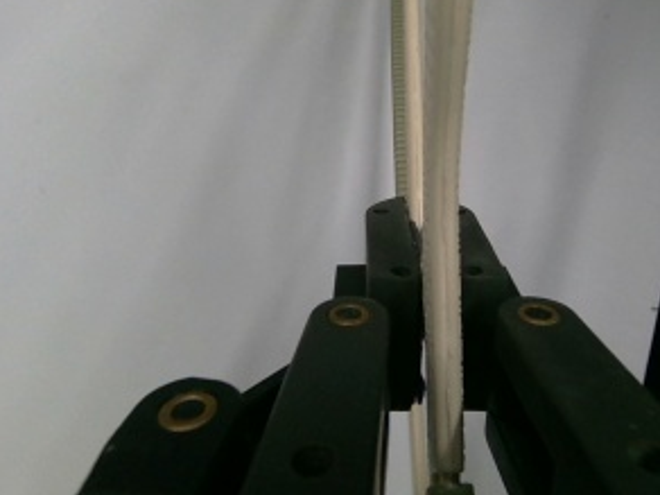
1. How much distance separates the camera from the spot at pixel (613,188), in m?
Around 0.181 metres
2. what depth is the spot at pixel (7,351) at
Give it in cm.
Around 16.9 centimetres
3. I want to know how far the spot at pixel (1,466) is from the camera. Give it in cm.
Around 15.9 centimetres
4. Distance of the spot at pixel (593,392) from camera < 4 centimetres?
No
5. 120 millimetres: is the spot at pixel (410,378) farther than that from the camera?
No
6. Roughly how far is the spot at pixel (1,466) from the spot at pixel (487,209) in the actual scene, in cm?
Around 17.7 centimetres
